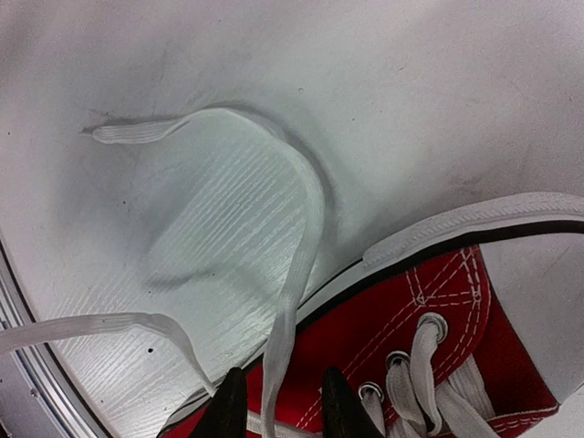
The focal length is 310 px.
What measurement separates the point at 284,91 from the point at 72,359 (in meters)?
0.26

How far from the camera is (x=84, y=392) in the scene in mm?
209

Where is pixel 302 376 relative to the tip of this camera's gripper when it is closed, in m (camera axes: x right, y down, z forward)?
(0.004, 0.002, 0.005)

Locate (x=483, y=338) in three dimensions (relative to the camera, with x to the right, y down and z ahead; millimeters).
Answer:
(55, 33, 72)

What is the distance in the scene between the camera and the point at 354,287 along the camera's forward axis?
9.5 cm

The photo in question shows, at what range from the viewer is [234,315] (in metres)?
0.14

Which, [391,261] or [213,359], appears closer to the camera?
[391,261]

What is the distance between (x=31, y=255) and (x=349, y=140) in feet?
0.86

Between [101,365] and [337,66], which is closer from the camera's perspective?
[337,66]

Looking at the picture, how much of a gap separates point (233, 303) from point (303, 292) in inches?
1.39

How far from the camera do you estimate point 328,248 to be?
0.407 feet

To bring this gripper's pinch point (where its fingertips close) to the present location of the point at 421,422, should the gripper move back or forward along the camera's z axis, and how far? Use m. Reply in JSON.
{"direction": "back", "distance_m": 0.019}

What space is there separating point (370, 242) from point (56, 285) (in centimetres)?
22.8

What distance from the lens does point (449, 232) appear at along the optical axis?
0.08 m

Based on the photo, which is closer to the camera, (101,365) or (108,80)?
(108,80)

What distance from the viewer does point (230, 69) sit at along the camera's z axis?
128 millimetres

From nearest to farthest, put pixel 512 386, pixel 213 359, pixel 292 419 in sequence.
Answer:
pixel 512 386 < pixel 292 419 < pixel 213 359

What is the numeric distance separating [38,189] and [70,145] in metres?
0.06

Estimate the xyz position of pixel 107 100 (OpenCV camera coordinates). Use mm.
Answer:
(-104, -70, 155)

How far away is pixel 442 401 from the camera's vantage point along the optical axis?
2.88 inches

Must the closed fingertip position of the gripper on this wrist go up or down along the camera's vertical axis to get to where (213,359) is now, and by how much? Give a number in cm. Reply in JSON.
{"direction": "down", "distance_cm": 2.2}

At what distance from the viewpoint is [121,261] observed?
0.537ft

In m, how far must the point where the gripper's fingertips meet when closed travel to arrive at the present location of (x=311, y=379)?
0.008

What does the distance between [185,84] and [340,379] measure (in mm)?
139

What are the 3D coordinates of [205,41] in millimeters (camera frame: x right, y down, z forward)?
(-38, -85, 130)

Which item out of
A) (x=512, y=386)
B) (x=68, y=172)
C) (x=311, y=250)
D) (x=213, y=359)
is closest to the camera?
(x=512, y=386)

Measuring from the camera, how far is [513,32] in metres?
0.09
